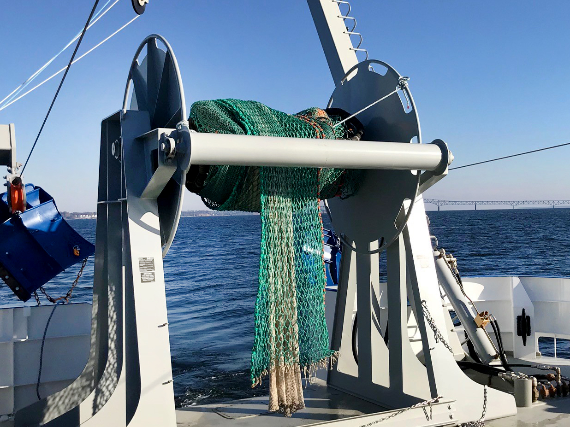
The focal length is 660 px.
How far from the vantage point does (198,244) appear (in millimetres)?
78891

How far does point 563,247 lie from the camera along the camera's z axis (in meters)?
53.7

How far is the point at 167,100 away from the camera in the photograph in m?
5.70

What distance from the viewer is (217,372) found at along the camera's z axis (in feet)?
44.7

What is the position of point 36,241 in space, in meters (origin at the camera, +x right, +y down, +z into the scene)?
(-2.58, 0.28, 7.22)

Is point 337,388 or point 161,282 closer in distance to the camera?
point 161,282

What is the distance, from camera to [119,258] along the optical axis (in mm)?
5909

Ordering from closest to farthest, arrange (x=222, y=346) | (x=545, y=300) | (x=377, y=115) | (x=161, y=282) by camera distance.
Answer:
(x=161, y=282) → (x=377, y=115) → (x=545, y=300) → (x=222, y=346)

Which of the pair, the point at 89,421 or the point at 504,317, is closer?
the point at 89,421

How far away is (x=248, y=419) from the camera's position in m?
6.75

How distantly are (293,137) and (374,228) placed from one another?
1.58 meters

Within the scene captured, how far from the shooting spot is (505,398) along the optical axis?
20.9 feet

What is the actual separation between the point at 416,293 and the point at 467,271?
110 feet

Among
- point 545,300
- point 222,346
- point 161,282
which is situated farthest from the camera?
point 222,346

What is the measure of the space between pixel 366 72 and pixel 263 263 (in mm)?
2415

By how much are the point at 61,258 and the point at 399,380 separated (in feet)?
12.3

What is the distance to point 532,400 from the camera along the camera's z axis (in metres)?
6.78

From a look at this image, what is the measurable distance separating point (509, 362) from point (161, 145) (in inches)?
215

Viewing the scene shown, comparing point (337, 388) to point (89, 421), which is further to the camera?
point (337, 388)

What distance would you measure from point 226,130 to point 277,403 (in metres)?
2.34

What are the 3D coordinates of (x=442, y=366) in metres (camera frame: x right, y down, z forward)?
(1.48, 1.44, 6.13)

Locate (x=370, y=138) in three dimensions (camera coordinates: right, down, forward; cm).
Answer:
(89, -78, 673)

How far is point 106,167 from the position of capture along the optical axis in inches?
244
